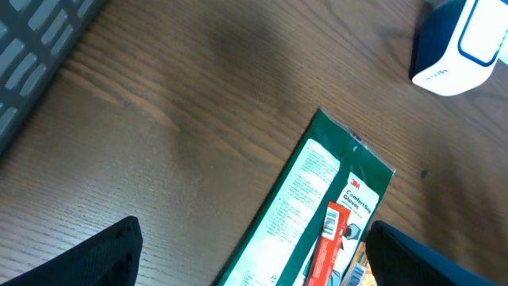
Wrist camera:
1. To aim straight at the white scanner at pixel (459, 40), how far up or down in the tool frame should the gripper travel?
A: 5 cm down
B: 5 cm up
B: 5 cm up
